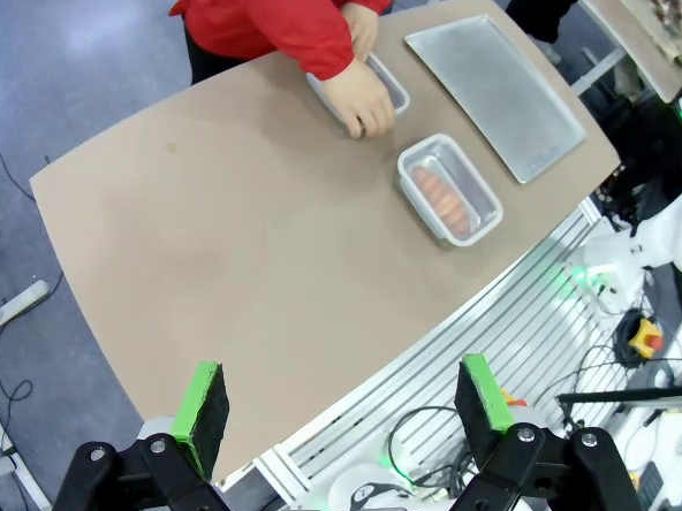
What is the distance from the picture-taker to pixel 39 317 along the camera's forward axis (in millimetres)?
1306

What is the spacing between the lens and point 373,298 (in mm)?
667

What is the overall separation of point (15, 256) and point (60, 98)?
0.747 meters

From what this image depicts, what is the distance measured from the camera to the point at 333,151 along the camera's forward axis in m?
0.720

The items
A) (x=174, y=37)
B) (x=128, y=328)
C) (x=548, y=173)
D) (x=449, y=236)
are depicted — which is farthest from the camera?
(x=174, y=37)

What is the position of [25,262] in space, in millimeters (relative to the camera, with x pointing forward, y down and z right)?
(1332, 31, -1254)

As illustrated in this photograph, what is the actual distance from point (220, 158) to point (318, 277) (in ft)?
0.849

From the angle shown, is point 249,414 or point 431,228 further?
point 431,228

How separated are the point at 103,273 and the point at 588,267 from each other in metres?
1.054

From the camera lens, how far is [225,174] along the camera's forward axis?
66.2cm

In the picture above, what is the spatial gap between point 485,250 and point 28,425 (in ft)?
5.521

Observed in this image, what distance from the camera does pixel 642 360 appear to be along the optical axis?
91.2 centimetres

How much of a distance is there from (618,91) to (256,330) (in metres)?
2.294

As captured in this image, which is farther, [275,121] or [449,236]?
[275,121]

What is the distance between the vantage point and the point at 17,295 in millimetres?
1296

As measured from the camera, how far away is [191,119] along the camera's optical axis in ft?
2.216

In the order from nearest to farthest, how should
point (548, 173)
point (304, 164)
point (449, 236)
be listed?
point (449, 236), point (304, 164), point (548, 173)

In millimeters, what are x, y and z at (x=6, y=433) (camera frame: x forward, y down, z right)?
(1158, 707, -1325)

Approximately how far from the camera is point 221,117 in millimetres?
689

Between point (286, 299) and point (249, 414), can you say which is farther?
point (286, 299)

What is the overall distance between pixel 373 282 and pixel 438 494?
0.448 metres

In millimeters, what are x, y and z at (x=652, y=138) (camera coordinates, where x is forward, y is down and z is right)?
(1619, -583, 1558)

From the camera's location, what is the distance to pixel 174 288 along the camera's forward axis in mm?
601
